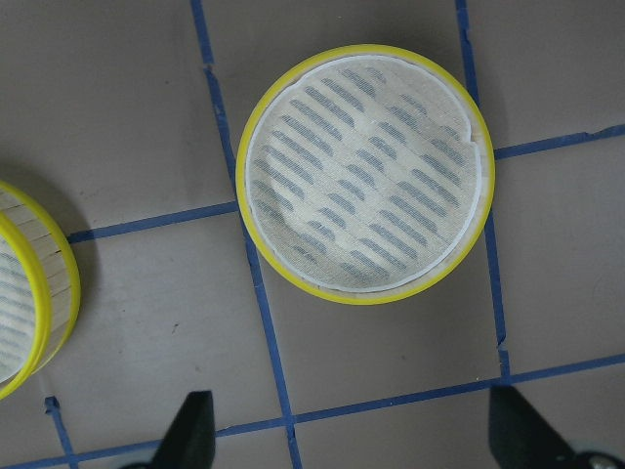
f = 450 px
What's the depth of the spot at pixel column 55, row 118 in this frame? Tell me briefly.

Roughly 42.7 centimetres.

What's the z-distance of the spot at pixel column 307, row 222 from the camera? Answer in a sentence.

The spot at pixel column 307, row 222 sits about 42.9 centimetres away.

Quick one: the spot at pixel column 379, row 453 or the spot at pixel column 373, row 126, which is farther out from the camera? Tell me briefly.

The spot at pixel column 379, row 453, by depth.

